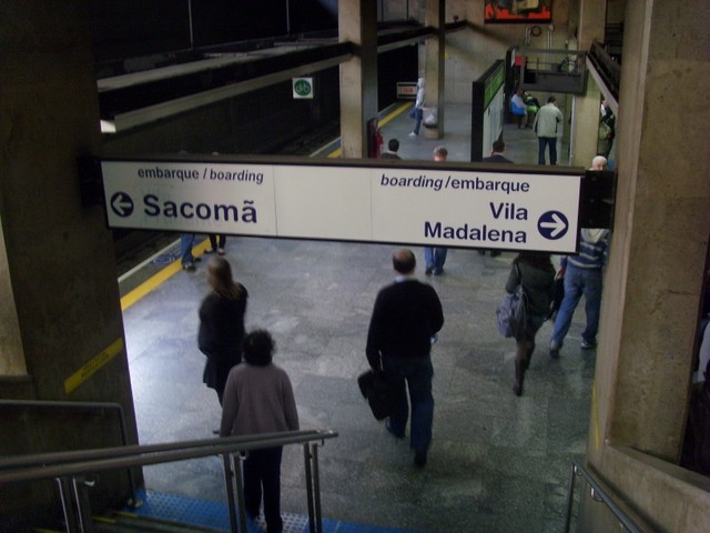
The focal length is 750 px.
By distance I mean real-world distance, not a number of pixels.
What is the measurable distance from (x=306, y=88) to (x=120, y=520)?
9.79 meters

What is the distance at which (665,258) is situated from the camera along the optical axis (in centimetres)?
312

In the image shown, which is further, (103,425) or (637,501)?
(103,425)

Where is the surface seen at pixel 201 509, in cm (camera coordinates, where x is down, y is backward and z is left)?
(149, -464, 95)

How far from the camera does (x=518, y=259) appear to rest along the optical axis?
5.72m

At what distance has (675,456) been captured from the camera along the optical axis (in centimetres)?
342

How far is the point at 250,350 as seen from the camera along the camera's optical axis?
3939 mm

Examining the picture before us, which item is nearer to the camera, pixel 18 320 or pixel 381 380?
pixel 18 320

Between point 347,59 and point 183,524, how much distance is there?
8106mm

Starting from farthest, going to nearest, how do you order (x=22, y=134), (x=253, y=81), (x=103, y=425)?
(x=253, y=81), (x=103, y=425), (x=22, y=134)

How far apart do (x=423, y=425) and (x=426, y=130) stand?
13.4m

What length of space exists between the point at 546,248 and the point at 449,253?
18.9 ft

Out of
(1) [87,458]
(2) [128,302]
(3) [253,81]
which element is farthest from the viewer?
(2) [128,302]

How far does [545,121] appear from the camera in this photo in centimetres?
1316

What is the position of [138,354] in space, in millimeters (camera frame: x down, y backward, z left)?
(795, -6789, 1955)

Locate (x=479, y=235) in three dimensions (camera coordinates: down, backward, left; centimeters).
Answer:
(-15, -368, -61)

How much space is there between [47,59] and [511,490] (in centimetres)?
367

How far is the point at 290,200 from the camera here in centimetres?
391

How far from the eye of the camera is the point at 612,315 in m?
3.58

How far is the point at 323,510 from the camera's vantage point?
4699 millimetres

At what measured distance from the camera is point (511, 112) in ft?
61.1

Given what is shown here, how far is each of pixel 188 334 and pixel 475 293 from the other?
9.92 feet
